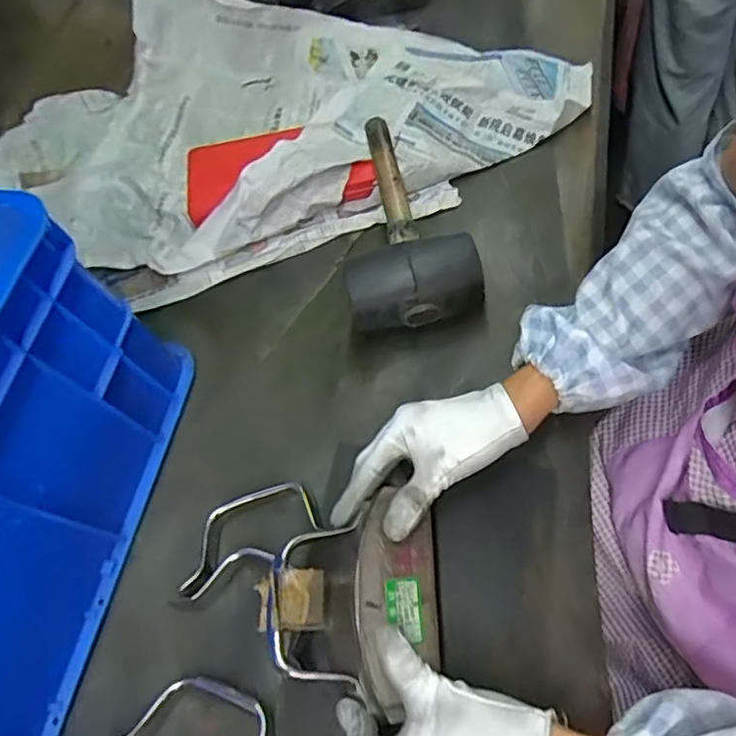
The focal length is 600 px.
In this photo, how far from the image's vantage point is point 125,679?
45.4 cm

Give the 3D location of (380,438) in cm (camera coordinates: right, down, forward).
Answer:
(1.2, 5.0, 43.8)

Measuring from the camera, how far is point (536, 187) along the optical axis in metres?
0.60

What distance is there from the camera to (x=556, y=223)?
573 mm

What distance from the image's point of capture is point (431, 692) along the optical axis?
13.59 inches

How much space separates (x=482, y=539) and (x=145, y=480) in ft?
0.91

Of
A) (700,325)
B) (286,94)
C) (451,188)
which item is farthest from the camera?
(286,94)

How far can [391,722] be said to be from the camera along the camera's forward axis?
0.35 m

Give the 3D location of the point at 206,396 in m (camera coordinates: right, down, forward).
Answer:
(-0.135, 0.024, 0.551)

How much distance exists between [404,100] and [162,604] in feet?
1.69

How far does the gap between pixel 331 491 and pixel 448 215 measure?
29.5 cm

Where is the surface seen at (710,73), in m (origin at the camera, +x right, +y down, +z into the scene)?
(0.648, -0.558, 1.015)

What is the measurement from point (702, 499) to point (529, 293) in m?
0.24

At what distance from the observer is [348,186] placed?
61.1 centimetres

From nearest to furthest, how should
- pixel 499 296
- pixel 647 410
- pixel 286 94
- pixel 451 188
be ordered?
pixel 647 410
pixel 499 296
pixel 451 188
pixel 286 94

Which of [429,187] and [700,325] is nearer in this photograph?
[700,325]

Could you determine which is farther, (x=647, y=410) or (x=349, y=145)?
(x=349, y=145)

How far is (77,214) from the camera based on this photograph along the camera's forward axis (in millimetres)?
692

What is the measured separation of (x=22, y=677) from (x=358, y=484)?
261 millimetres

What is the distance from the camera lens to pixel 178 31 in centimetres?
70.0

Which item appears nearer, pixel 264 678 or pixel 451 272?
pixel 264 678

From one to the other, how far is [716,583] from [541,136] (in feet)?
1.53

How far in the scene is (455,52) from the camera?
687mm
